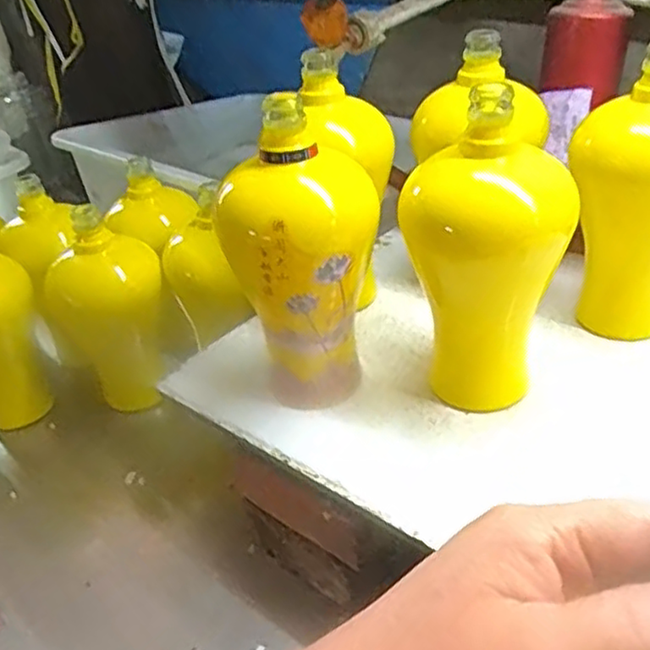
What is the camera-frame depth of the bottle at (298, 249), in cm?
45.5
